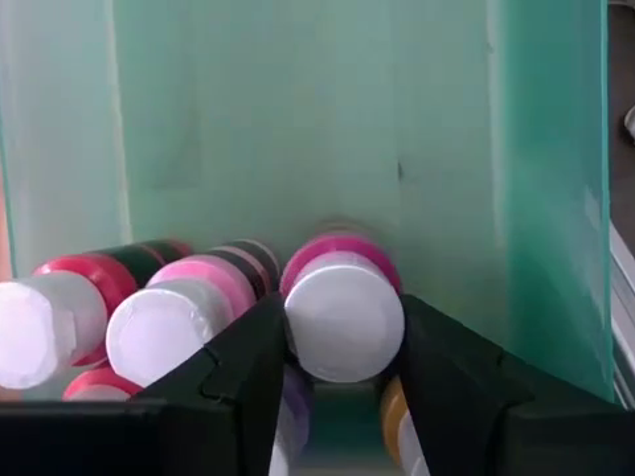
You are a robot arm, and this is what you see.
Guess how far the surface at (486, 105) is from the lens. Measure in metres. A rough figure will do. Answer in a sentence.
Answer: The distance from the camera to the surface at (486, 105) is 0.19 m.
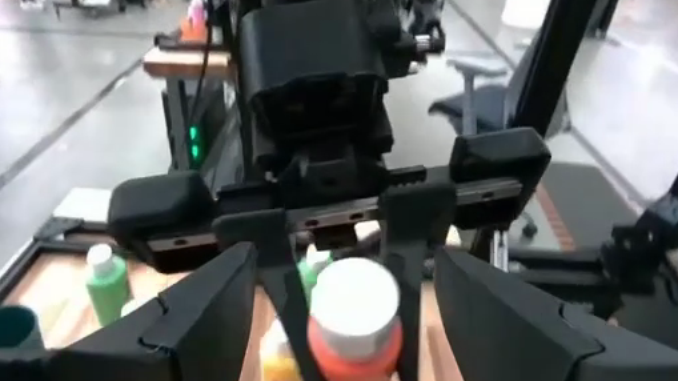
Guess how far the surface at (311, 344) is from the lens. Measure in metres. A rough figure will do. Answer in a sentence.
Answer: The distance from the camera to the surface at (311, 344) is 0.15 m.
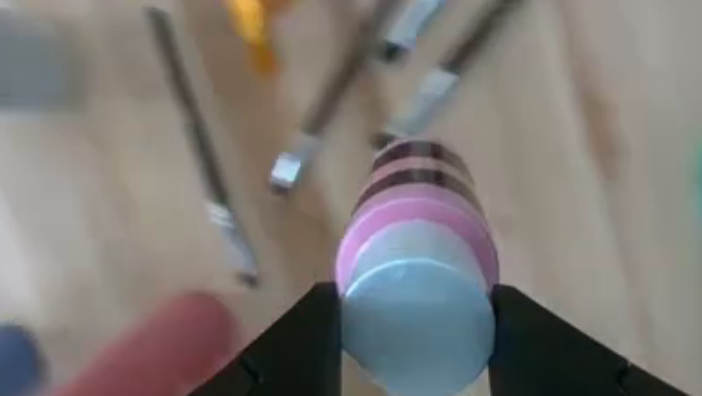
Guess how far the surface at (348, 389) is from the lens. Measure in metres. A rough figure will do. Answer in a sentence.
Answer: The distance from the camera to the surface at (348, 389) is 0.32 m.
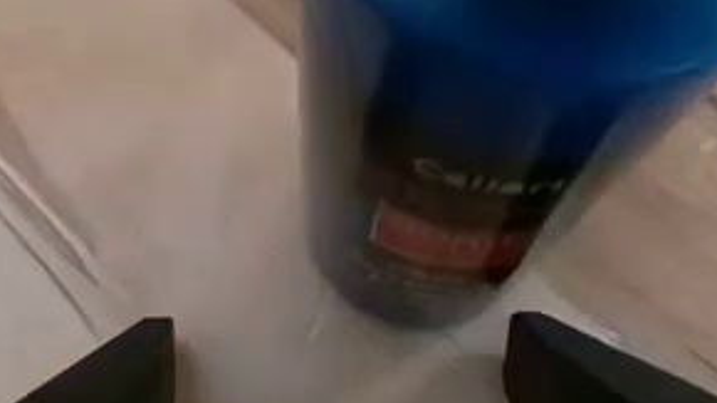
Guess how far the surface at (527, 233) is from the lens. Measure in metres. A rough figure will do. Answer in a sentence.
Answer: The distance from the camera to the surface at (527, 233) is 0.08 m.
